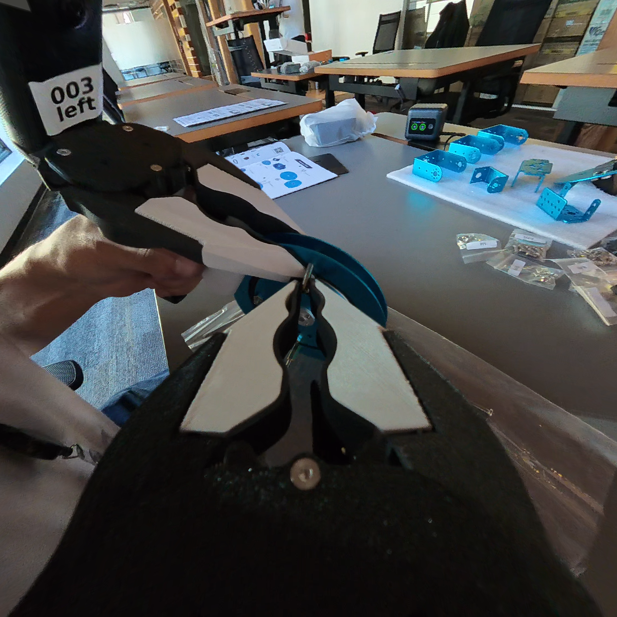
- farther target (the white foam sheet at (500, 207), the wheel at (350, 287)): The white foam sheet.
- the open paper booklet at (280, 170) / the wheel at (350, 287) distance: 51 cm.
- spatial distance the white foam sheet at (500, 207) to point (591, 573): 38 cm.
